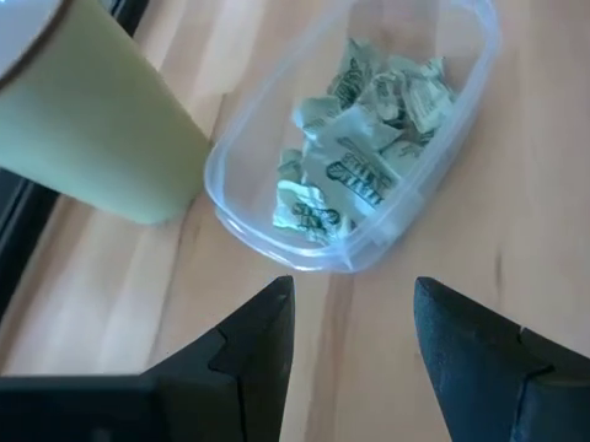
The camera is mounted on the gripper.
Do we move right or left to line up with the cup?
left

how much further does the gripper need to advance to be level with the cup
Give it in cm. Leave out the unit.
6.9

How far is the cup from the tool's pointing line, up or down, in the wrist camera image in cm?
4.9 up

